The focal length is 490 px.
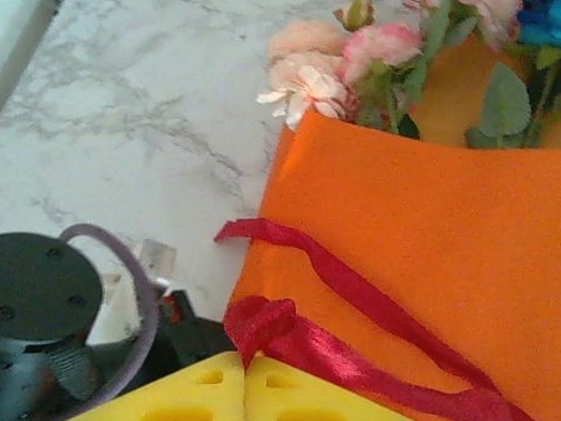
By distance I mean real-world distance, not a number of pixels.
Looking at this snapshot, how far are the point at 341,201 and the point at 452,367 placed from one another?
13.2cm

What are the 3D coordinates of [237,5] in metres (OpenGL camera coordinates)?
(-0.047, 0.223, -0.519)

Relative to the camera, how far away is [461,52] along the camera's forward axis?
1.283 feet

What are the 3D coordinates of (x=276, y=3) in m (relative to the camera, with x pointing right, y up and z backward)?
(-0.004, 0.215, -0.498)

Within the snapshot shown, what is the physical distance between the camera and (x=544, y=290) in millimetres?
290

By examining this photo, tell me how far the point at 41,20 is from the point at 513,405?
2.554 ft

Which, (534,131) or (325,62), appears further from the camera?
(325,62)

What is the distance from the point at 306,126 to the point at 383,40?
85 millimetres

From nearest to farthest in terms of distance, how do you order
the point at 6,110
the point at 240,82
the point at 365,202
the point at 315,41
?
the point at 365,202, the point at 315,41, the point at 240,82, the point at 6,110

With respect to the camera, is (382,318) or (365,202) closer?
(382,318)

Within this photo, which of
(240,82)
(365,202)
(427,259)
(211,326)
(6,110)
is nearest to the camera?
(211,326)

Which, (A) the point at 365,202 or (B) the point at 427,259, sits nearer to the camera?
(B) the point at 427,259

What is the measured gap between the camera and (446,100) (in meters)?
0.385

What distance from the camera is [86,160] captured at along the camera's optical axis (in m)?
0.527

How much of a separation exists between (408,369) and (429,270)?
0.207ft

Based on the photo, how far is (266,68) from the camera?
473 millimetres

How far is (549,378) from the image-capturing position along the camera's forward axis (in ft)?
0.909

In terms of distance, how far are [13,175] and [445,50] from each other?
0.497m

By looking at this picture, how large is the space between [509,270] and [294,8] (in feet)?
1.072

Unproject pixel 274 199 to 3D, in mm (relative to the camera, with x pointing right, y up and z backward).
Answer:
(-5, 8, -375)

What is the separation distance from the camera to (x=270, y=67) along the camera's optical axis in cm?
40.8

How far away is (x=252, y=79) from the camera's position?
1.558 feet

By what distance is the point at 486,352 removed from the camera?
0.288 meters
